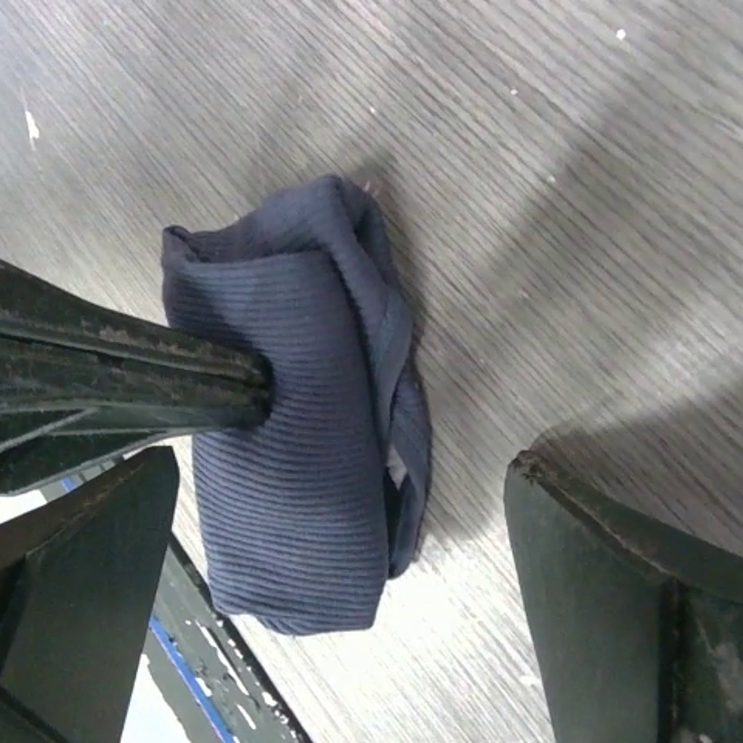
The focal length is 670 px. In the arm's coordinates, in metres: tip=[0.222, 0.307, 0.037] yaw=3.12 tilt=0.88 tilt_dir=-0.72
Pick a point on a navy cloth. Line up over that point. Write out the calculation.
Navy cloth: at (282, 282)
Going straight down, the gripper lands at: (351, 453)
Error right in the image ≈ -0.013 m
Error up in the image ≈ 0.039 m
Image right, in the arm's axes = (cos(yaw), sin(yaw)) = (cos(3.12), sin(3.12)) = (-1.000, 0.022)
Image up, in the arm's axes = (-sin(yaw), cos(yaw)) = (-0.022, -1.000)
Move = error right × image right + error up × image up = -0.013 × (-1.000, 0.022) + 0.039 × (-0.022, -1.000) = (0.012, -0.039) m
Goal = tip + move = (0.222, 0.307) + (0.012, -0.039) = (0.234, 0.268) m
Length of the move = √(0.012² + (-0.039)²) = 0.041 m
Lined up already (within 0.02 m)? 0.041 ≥ 0.02, so no
